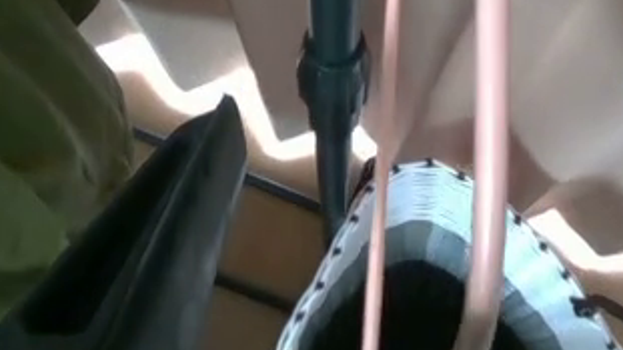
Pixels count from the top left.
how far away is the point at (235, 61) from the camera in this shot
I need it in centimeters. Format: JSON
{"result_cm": 110.4}
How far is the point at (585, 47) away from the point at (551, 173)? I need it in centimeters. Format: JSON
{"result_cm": 31.7}
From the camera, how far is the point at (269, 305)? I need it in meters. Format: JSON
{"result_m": 1.094}
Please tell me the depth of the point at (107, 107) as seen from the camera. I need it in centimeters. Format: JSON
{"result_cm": 62.2}
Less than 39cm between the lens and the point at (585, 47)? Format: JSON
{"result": false}
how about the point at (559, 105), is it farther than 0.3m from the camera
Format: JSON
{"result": true}
